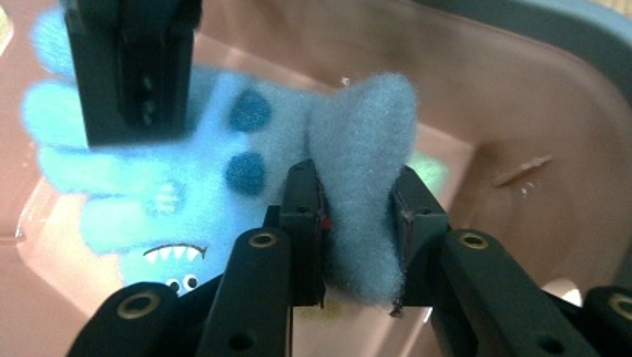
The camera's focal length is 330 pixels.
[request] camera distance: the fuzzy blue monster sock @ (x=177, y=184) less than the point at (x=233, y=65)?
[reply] Yep.
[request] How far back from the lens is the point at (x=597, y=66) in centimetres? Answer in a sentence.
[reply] The depth is 7.7 cm.
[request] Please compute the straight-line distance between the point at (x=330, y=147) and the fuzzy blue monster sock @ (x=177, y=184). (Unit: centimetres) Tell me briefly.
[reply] Just about 4.8 cm.
